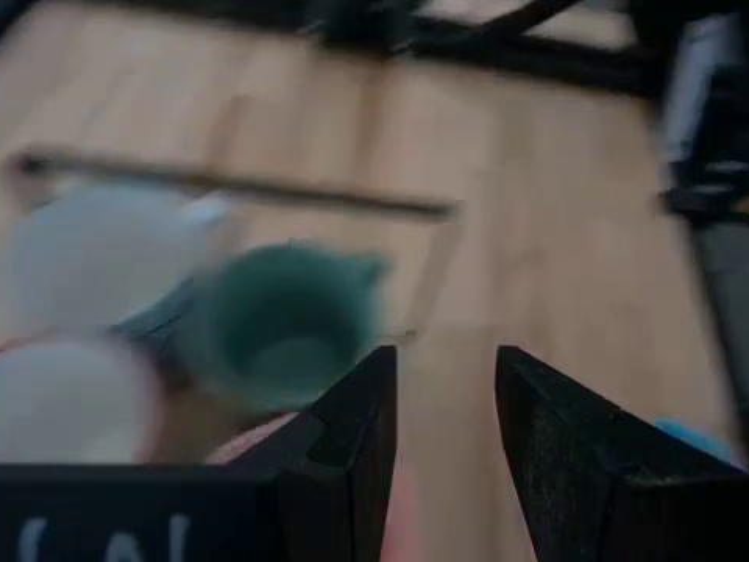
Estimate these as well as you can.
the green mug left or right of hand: left
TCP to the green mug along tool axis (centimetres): 19.0
